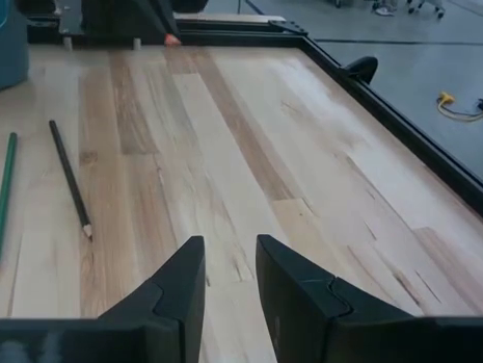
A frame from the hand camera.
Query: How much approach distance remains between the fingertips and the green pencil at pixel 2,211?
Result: approximately 16.0 cm
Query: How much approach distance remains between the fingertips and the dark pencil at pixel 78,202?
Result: approximately 17.9 cm
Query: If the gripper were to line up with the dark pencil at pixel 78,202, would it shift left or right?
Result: left
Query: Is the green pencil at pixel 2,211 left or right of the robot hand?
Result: left
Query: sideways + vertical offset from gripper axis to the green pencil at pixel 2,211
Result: left by 17.5 cm, then down by 6.1 cm
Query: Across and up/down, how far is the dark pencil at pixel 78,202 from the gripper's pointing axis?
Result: left by 11.7 cm, then down by 6.0 cm
